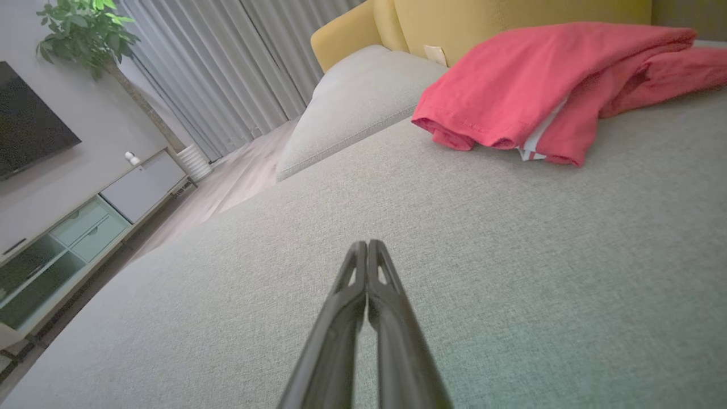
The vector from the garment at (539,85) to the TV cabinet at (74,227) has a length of 8.5 ft.
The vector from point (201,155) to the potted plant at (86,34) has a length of 4.7 ft.
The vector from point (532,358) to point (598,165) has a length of 0.5 ft.
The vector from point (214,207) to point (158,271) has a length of 6.2 ft.
